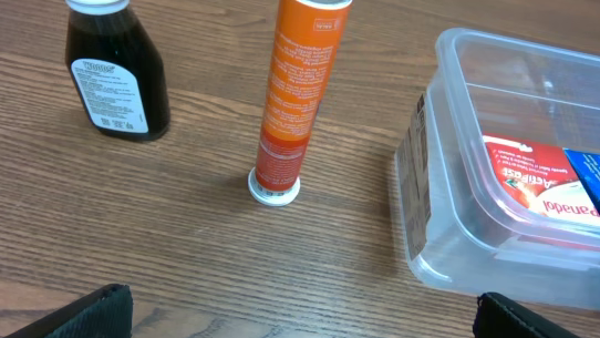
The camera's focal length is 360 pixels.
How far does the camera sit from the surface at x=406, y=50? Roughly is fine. Approximately 373 mm.
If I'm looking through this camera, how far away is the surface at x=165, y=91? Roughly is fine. Approximately 230 mm.
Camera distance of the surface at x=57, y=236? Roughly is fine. Approximately 198 mm.
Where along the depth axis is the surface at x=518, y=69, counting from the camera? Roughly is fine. Approximately 219 mm.
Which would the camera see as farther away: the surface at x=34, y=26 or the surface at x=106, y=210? The surface at x=34, y=26.
